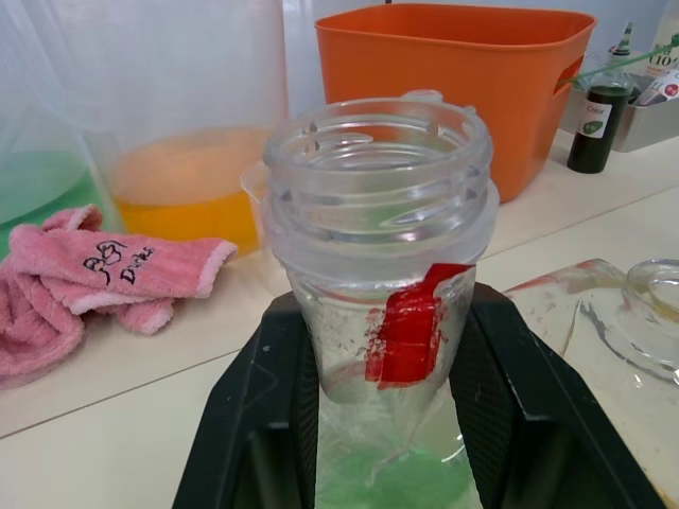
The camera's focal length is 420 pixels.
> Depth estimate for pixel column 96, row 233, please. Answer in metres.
0.296 m
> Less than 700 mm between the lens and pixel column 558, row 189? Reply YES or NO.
YES
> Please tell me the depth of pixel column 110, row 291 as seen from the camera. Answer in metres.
0.275 m
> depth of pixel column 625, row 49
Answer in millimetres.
396 mm
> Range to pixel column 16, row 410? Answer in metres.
0.250 m
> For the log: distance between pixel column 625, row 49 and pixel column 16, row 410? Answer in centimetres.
57.1 cm
